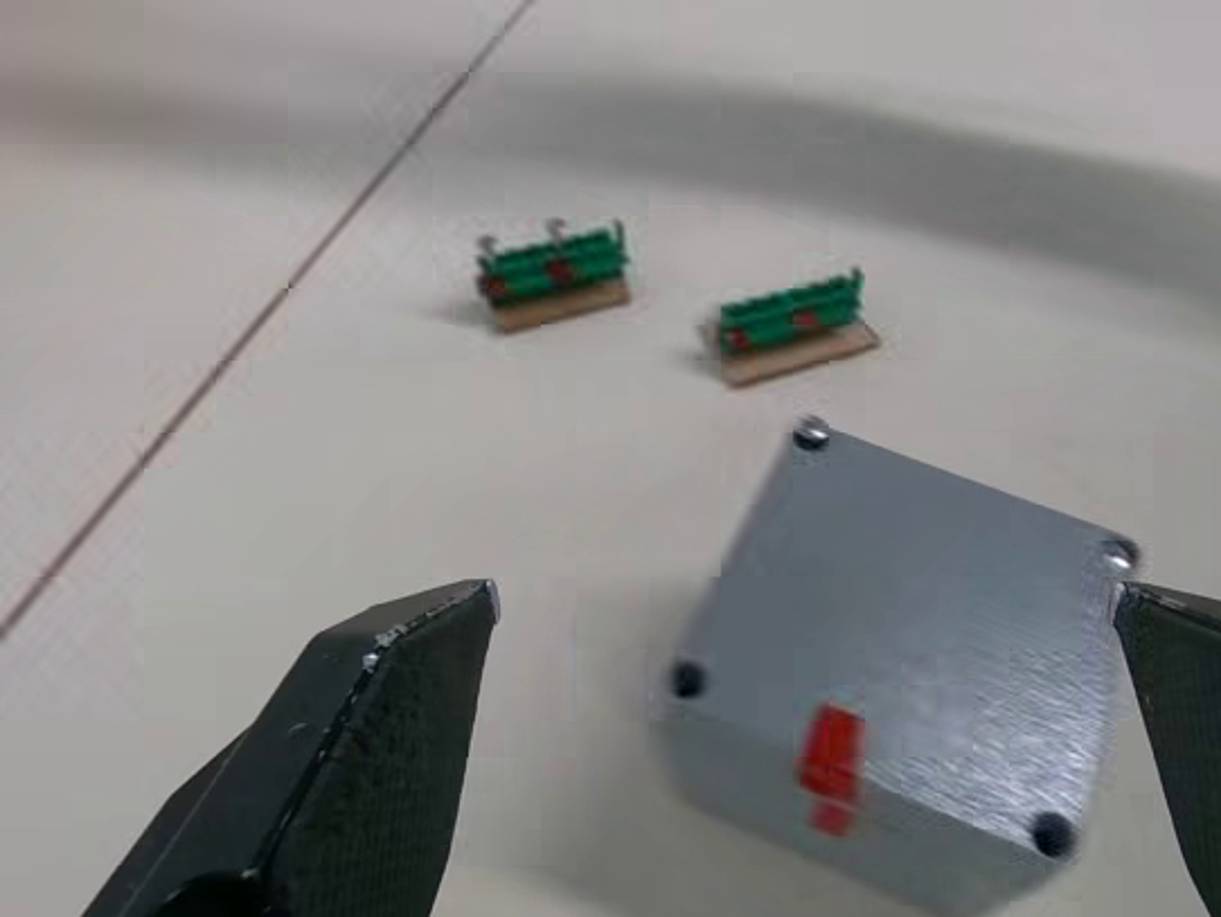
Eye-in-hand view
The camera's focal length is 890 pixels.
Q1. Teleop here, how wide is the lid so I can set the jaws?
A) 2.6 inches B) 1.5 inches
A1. A

